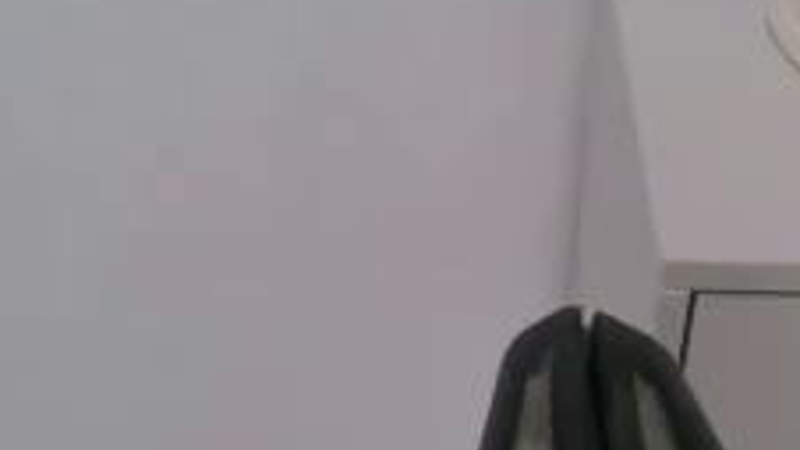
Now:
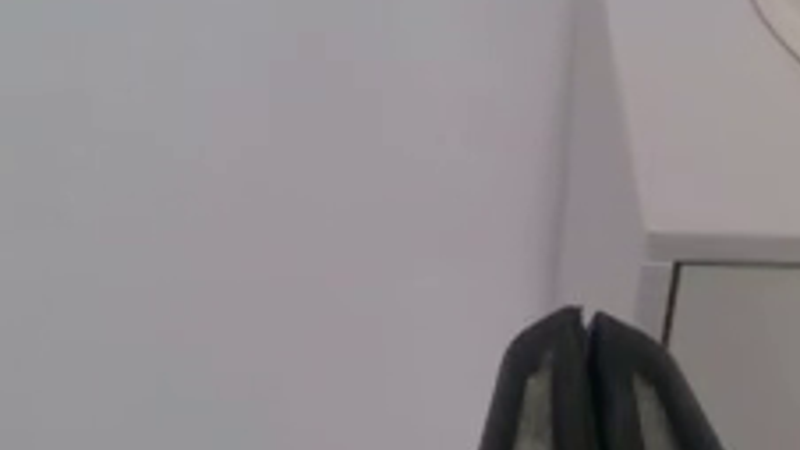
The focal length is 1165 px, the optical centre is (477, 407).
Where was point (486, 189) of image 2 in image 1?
[501, 212]
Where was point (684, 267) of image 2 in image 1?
[700, 296]
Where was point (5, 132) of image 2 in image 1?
[22, 155]
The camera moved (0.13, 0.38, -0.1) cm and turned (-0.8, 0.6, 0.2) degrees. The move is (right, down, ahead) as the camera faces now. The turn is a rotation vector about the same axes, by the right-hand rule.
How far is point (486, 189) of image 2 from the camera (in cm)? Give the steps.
Match in image 1: (501, 212)
Lens distortion: small
With the camera's turn undone = (501, 212) rotated by (0.8, -0.6, -0.2) degrees = (488, 195)
Shift in y = 195 - 189 = 6 px, too small to triangulate
Estimated depth ≈ 69.7 cm
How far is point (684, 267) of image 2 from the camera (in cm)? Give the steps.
Match in image 1: (700, 296)
Lens distortion: small
With the camera's turn undone = (700, 296) rotated by (0.8, -0.6, -0.2) degrees = (687, 279)
Shift in y = 279 - 267 = 12 px
Pixels from centre = 279 - 407 = -128 px
Depth = (focal length × move down - pixels from centre × move ahead) / shift = (1165 × 0.38 - (-128) × (-0.1)) / 12 = (442.7 - 12.8) / 12 = 429.9 / 12 = 35.8 cm
